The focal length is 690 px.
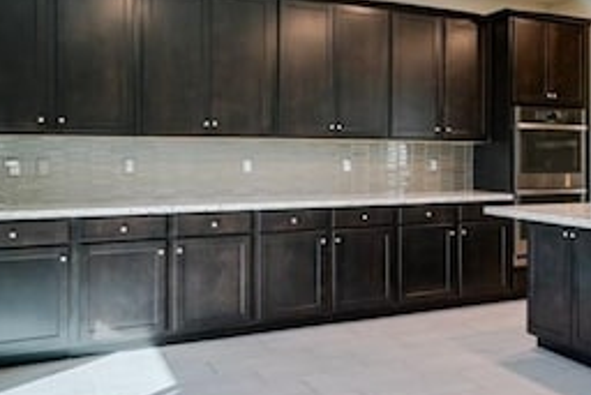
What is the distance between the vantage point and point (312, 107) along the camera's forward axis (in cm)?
547

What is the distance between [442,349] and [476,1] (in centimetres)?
346

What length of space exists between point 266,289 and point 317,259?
42 centimetres

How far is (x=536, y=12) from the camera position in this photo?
227 inches

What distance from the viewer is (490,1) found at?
629 cm

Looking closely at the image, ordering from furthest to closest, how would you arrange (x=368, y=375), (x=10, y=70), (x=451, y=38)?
1. (x=451, y=38)
2. (x=10, y=70)
3. (x=368, y=375)

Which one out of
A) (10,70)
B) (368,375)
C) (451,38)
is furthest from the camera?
(451,38)

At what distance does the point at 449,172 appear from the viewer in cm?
631

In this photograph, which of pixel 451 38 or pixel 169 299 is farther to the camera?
pixel 451 38

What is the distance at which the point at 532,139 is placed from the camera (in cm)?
574

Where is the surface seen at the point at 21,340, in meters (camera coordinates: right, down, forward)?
(-1.57, 0.84, 4.66)

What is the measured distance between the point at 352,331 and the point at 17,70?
2.81 metres

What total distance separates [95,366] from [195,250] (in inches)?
35.5

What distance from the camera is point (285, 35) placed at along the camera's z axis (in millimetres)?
5360

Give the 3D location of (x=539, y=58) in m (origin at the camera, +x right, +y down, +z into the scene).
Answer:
(2.16, -1.23, 5.72)

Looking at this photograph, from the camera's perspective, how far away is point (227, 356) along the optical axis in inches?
181

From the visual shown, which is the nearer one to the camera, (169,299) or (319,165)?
(169,299)

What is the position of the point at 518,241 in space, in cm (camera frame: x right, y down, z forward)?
(195, 39, 576)

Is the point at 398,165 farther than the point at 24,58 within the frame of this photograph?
Yes

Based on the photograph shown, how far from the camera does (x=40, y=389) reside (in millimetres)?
4199

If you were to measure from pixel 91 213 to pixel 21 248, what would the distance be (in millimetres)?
417

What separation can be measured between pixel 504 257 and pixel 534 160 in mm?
891
